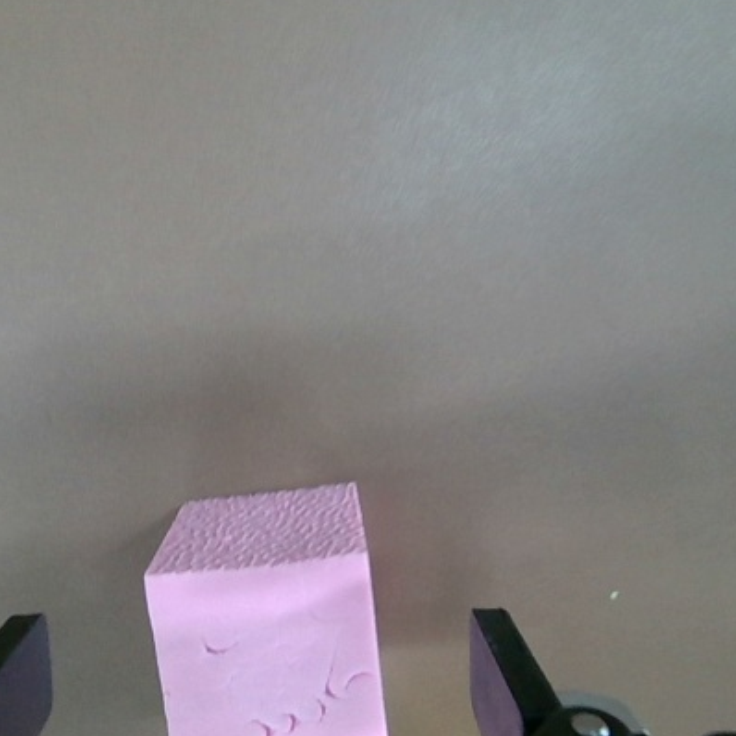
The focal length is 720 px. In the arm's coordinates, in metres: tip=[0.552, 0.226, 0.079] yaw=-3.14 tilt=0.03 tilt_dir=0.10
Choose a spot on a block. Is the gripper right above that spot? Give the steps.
Block: at (259, 590)
Spot straight below the gripper: (269, 579)
Error right in the image ≈ -0.003 m
Error up in the image ≈ -0.003 m
Image right, in the arm's axes = (cos(yaw), sin(yaw)) = (cos(-3.14), sin(-3.14)) = (-1.000, -0.002)
Image up, in the arm's axes = (-sin(yaw), cos(yaw)) = (0.002, -1.000)
Move = error right × image right + error up × image up = -0.003 × (-1.000, -0.002) + (-0.003) × (0.002, -1.000) = (0.003, 0.003) m
Goal = tip + move = (0.552, 0.226) + (0.003, 0.003) = (0.555, 0.229) m
Distance to move = √(0.003² + 0.003²) = 0.004 m
Lined up (within 0.02 m)? 0.004 < 0.02, so yes
